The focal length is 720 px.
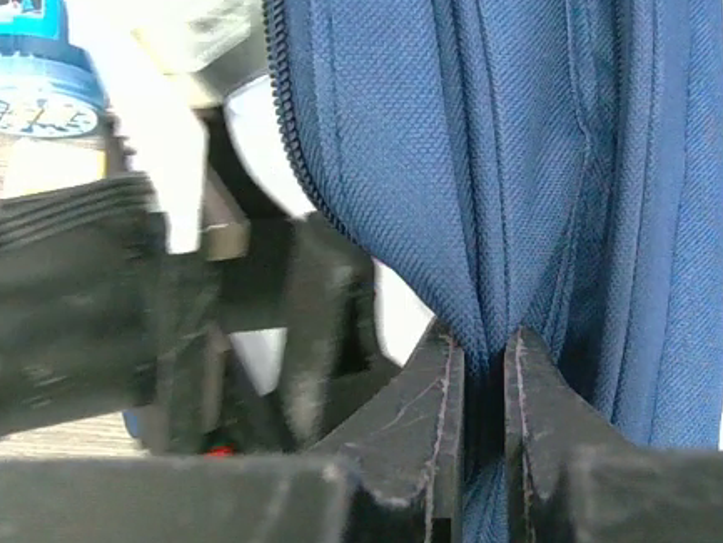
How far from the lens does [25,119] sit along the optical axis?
40.5cm

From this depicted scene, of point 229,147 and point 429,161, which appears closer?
point 429,161

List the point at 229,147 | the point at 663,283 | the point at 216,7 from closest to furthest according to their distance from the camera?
the point at 663,283 → the point at 216,7 → the point at 229,147

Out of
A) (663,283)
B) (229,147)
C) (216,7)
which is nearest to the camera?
(663,283)

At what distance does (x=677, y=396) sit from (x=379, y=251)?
58mm

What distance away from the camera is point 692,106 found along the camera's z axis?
120 mm

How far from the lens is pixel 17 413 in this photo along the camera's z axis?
182 mm

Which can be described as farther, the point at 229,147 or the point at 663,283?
the point at 229,147

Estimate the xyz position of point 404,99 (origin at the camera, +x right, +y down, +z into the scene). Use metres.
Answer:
(0.007, -0.029, 0.120)

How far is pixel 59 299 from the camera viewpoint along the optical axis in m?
0.18

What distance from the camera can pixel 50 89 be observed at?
37.8cm

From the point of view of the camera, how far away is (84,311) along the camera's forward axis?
0.18 m

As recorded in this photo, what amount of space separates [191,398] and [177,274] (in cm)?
3.5

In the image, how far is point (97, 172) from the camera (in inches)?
16.84

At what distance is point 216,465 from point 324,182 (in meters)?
0.09

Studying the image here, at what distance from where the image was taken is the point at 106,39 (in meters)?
0.16

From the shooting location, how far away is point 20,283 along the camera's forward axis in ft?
0.58

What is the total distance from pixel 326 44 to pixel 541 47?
3.6cm

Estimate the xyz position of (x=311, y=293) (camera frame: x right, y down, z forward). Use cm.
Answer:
(-1.0, 0.5, 16.4)

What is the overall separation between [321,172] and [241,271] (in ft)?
0.22

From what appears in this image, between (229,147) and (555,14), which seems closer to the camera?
(555,14)

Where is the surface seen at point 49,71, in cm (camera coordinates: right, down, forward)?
(-14.6, -9.6, 37.7)
